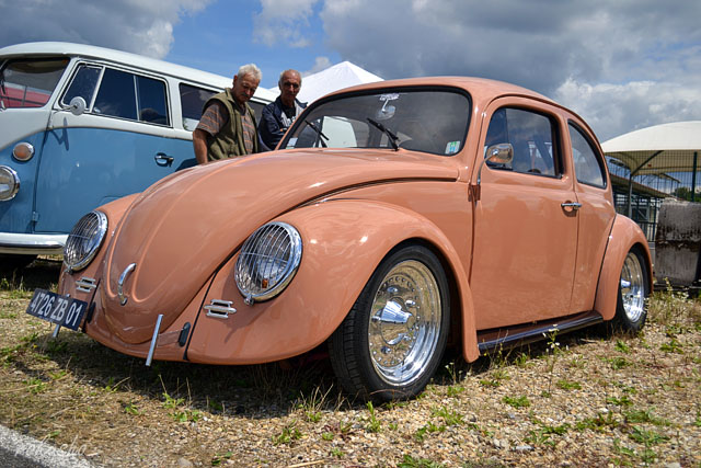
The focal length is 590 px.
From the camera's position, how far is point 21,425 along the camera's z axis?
227 centimetres

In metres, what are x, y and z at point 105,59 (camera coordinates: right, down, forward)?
(-2.27, -1.61, 5.50)

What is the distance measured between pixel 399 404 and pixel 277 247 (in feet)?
3.05

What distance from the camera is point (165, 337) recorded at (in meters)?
2.47

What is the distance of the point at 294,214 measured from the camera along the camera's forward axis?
2.55 metres

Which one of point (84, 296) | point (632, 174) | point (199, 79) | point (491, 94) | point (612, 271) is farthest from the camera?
point (632, 174)

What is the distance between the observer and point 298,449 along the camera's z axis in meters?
2.21

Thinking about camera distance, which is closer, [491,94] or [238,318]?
[238,318]

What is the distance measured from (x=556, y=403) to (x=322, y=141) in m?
2.13

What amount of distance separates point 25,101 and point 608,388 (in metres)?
5.22

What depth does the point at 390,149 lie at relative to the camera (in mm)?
3439

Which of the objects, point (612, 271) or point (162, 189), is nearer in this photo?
point (162, 189)

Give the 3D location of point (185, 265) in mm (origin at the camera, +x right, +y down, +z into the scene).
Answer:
(-707, 136, 2547)

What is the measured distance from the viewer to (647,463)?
2.25m

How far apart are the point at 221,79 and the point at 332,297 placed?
510cm

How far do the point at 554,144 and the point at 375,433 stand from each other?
252 centimetres

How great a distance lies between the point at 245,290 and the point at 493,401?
1373 millimetres

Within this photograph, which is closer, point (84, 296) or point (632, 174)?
point (84, 296)

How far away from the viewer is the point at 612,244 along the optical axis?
430 centimetres

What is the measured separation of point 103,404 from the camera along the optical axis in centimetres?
250

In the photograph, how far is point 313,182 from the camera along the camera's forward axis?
8.82 feet

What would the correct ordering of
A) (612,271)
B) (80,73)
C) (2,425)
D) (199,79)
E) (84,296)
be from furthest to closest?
(199,79) → (80,73) → (612,271) → (84,296) → (2,425)

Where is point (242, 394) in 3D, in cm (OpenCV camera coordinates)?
(-51, 75, 279)
